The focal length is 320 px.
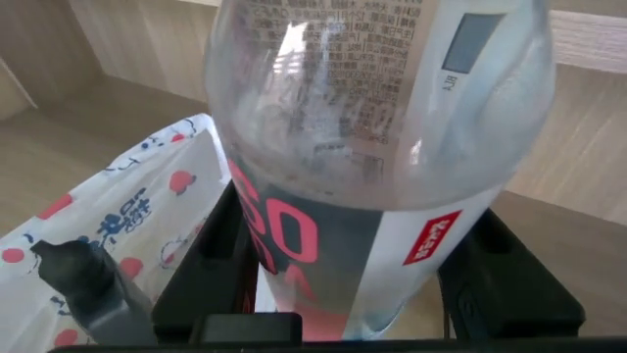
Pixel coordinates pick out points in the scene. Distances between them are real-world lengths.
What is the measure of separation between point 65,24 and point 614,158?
831 millimetres

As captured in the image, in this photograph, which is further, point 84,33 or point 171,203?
point 84,33

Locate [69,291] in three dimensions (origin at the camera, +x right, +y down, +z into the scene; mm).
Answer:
(-169, 81, 220)

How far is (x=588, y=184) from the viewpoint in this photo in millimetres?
353

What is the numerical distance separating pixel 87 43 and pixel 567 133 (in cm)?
78.4

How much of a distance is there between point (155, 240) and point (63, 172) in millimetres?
250

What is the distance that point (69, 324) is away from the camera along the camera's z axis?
0.945 ft

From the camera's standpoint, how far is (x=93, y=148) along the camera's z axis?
52.1 centimetres

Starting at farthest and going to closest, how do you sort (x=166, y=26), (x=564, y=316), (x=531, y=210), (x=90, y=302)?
(x=166, y=26), (x=531, y=210), (x=90, y=302), (x=564, y=316)

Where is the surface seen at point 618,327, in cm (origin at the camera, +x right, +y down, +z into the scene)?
(31.0, 15.4, 32.1)

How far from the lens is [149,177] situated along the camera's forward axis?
0.32 meters

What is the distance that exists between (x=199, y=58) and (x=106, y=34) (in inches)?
8.40

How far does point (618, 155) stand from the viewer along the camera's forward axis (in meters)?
0.32

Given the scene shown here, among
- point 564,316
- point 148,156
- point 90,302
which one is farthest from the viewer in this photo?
point 148,156

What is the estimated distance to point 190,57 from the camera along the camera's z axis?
0.52 m

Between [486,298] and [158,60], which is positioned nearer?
[486,298]

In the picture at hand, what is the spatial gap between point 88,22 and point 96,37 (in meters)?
0.03

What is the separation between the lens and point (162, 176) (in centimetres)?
33.2

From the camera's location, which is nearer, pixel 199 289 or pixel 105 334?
pixel 199 289

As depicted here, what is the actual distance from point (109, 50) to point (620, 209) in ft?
2.69

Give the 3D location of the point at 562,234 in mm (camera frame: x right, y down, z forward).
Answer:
(318, 76, 401)

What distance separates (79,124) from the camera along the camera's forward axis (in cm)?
57.5

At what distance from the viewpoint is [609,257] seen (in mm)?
384
